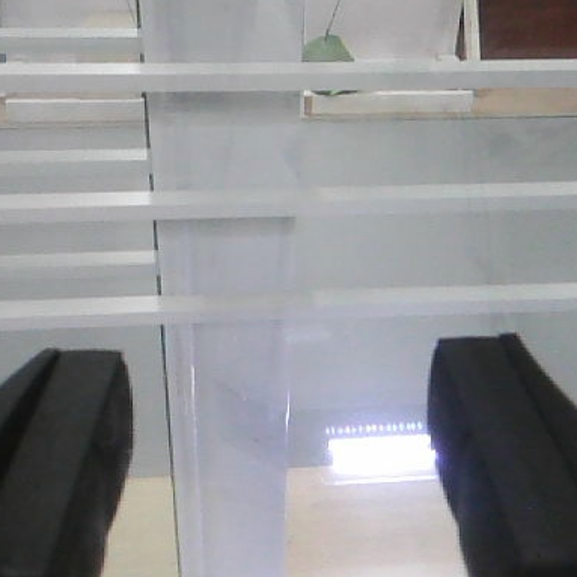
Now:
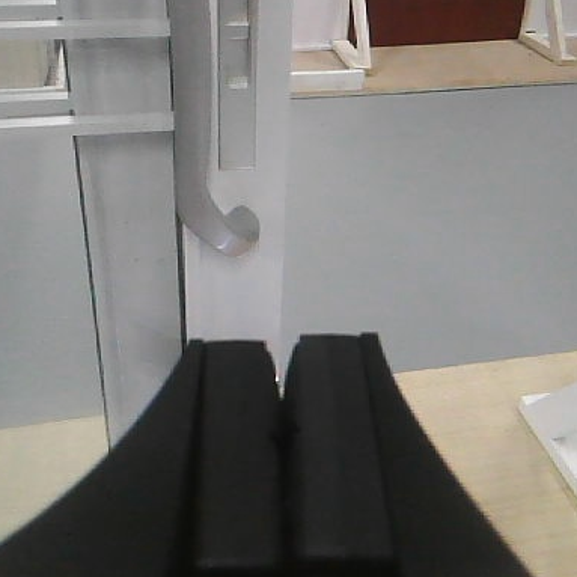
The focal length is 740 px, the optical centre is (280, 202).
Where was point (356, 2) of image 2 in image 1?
[467, 16]
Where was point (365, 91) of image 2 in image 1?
[472, 113]
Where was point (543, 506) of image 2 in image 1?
out of view
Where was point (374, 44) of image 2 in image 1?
[484, 60]
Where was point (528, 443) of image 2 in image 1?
out of view
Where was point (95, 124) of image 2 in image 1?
[184, 310]
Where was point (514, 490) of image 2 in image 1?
out of view
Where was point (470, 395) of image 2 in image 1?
out of view
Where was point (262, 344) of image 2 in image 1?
on the gripper
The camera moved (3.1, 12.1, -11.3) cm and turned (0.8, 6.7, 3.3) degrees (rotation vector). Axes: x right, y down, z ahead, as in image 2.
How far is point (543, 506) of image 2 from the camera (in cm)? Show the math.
In image 1: out of view, so can't triangulate
Depth by eye ≈ 122.3 cm
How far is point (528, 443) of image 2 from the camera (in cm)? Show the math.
In image 1: out of view, so can't triangulate
Depth by eye ≈ 134.0 cm
